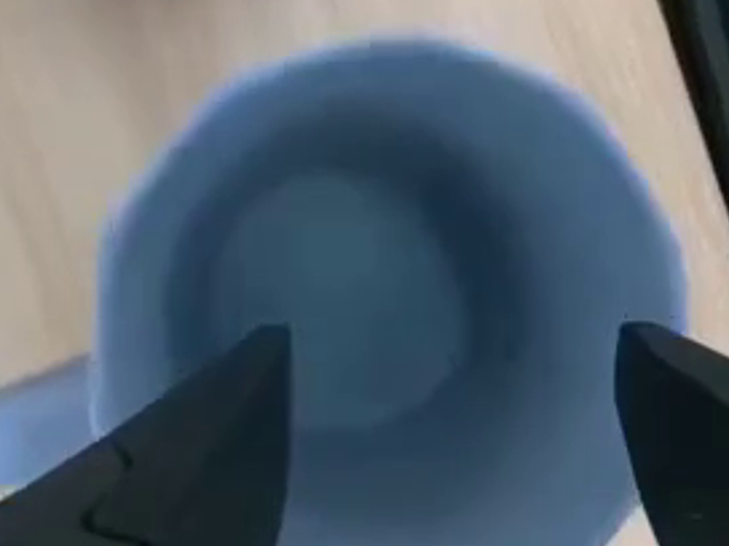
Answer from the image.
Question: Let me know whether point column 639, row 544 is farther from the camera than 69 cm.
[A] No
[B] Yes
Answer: A

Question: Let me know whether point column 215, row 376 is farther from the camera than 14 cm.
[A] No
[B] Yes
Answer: A

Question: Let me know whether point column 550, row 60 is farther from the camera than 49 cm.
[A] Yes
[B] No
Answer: B

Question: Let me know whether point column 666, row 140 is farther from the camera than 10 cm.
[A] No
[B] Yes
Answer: B

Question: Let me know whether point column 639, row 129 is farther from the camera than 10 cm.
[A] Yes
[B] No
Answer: A

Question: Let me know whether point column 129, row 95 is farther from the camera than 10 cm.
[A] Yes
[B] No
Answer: A

